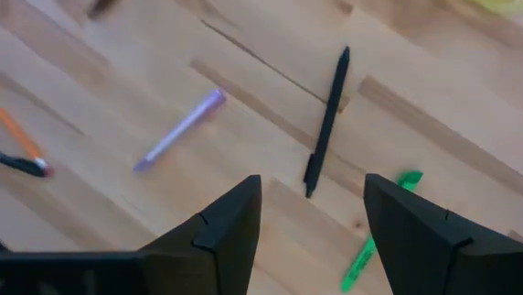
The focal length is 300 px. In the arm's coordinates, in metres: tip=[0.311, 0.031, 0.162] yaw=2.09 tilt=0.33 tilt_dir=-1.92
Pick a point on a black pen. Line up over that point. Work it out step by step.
Black pen: at (327, 121)
Going straight down, the gripper lands at: (342, 139)
Error right in the image ≈ -0.015 m
Error up in the image ≈ 0.016 m
Image right, in the arm's axes = (cos(yaw), sin(yaw)) = (cos(2.09), sin(2.09)) = (-0.496, 0.868)
Image up, in the arm's axes = (-sin(yaw), cos(yaw)) = (-0.868, -0.496)
Move = error right · image right + error up · image up = -0.015 · (-0.496, 0.868) + 0.016 · (-0.868, -0.496) = (-0.006, -0.021) m
New position = tip + move = (0.311, 0.031) + (-0.006, -0.021) = (0.305, 0.010) m
Distance to move = √((-0.006)² + (-0.021)²) = 0.022 m
Lined up before moving (within 0.02 m)? 0.022 ≥ 0.02, so no
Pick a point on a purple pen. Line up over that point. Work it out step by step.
Purple pen: at (179, 129)
Going straight down, the gripper lands at: (342, 139)
Error right in the image ≈ -0.164 m
Error up in the image ≈ 0.006 m
Image right, in the arm's axes = (cos(yaw), sin(yaw)) = (cos(2.09), sin(2.09)) = (-0.496, 0.868)
Image up, in the arm's axes = (-sin(yaw), cos(yaw)) = (-0.868, -0.496)
Move = error right · image right + error up · image up = -0.164 · (-0.496, 0.868) + 0.006 · (-0.868, -0.496) = (0.076, -0.145) m
New position = tip + move = (0.311, 0.031) + (0.076, -0.145) = (0.387, -0.114) m
Distance to move = √(0.076² + (-0.145)²) = 0.164 m
Lined up before moving (within 0.02 m)? 0.164 ≥ 0.02, so no
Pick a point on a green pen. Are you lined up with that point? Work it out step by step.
Green pen: at (360, 263)
Going straight down, the gripper lands at: (342, 139)
Error right in the image ≈ 0.021 m
Error up in the image ≈ -0.118 m
Image right, in the arm's axes = (cos(yaw), sin(yaw)) = (cos(2.09), sin(2.09)) = (-0.496, 0.868)
Image up, in the arm's axes = (-sin(yaw), cos(yaw)) = (-0.868, -0.496)
Move = error right · image right + error up · image up = 0.021 · (-0.496, 0.868) + (-0.118) · (-0.868, -0.496) = (0.092, 0.077) m
New position = tip + move = (0.311, 0.031) + (0.092, 0.077) = (0.403, 0.108) m
Distance to move = √(0.092² + 0.077²) = 0.120 m
Lined up (within 0.02 m)? 0.120 ≥ 0.02, so no
